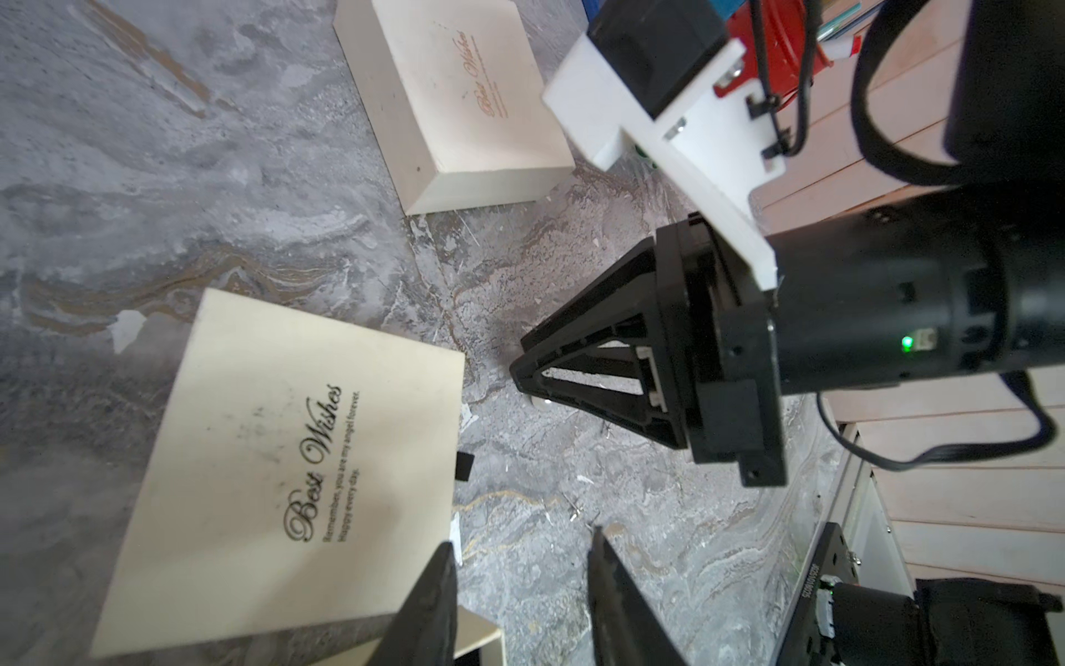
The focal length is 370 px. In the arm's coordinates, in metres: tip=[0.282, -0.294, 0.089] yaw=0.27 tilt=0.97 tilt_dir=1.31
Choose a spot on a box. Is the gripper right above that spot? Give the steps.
Box: at (276, 462)
Where the gripper would land: (455, 534)
Offset right in the picture ~ -0.054 m
Offset up in the picture ~ 0.021 m
Picture right, in the arm's axes = (cos(yaw), sin(yaw)) = (cos(0.27), sin(0.27)) = (0.964, 0.267)
Picture up, in the arm's axes = (-sin(yaw), cos(yaw)) = (-0.267, 0.964)
Move = offset right * picture right + offset up * picture up = -0.054 * (0.964, 0.267) + 0.021 * (-0.267, 0.964) = (-0.058, 0.006) m
Target = tip + move = (0.282, -0.294) + (-0.058, 0.006) = (0.224, -0.288) m
Distance to move = sqrt((-0.058)**2 + 0.006**2) = 0.058 m
Lined up (within 0.02 m)? 0.058 >= 0.02, so no
